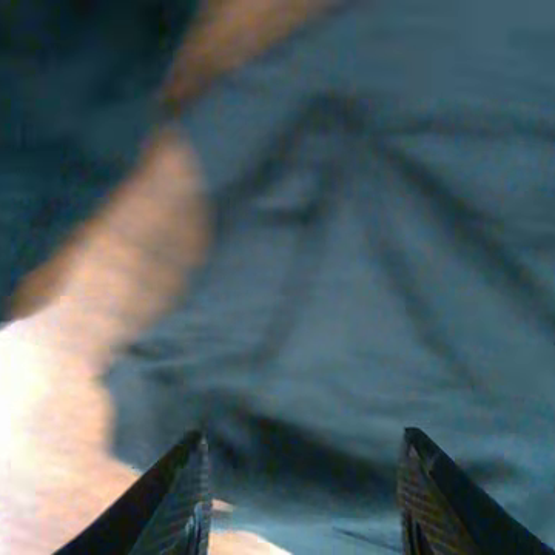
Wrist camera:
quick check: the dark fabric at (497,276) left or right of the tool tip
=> Right
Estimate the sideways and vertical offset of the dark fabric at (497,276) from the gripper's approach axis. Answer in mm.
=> Right 85 millimeters / down 26 millimeters
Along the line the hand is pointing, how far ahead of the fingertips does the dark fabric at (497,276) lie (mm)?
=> 131 millimeters
